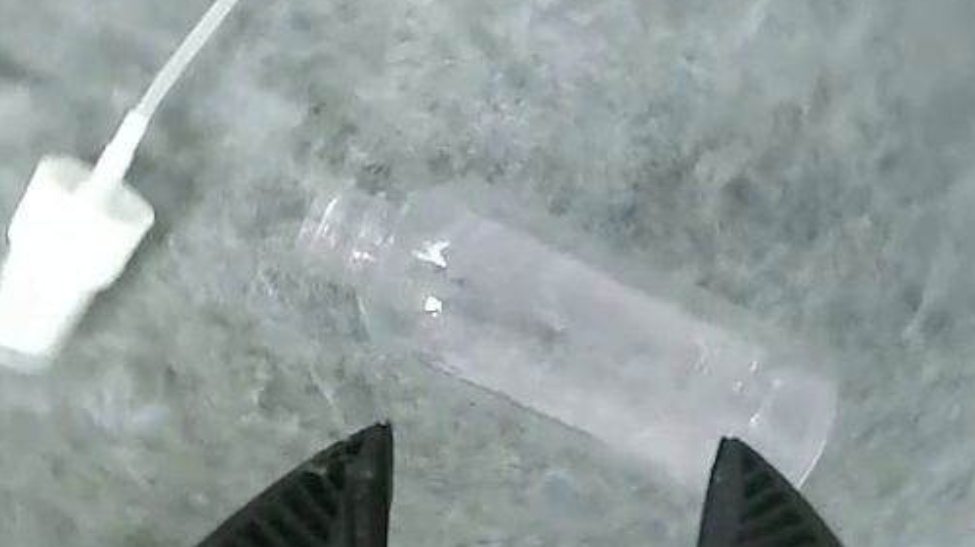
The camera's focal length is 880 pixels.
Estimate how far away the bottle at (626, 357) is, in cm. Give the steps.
Real size ≈ 14.3 cm
Endpoints: (310, 207), (821, 449)
Size in pixels = √((821 − 310)² + (449 − 207)²) = 565 px
Distance = focal length × real size / size in pixels = 880 × 14.3 / 565 = 22.3 cm
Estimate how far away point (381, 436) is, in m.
0.133
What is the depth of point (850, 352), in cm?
22.3
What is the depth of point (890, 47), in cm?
20.4
